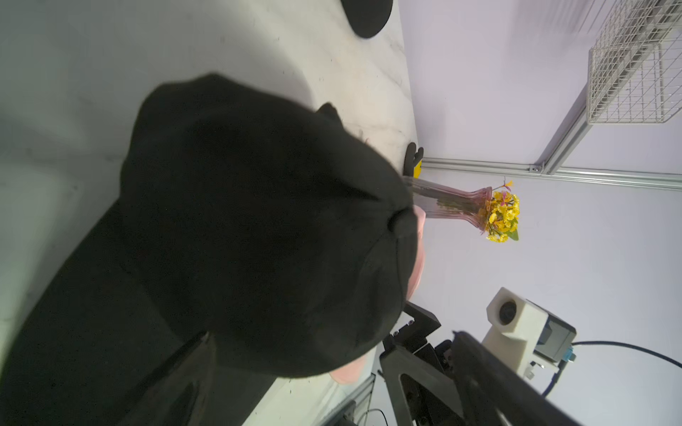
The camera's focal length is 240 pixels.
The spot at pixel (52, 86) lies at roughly 0.101 meters from the camera.
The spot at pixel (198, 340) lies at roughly 0.087 meters from the camera.
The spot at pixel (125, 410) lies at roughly 0.060 meters from the camera.
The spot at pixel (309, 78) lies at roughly 0.254 meters from the camera.
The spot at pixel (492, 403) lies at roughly 0.073 meters from the camera.
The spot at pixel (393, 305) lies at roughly 0.136 meters from the camera.
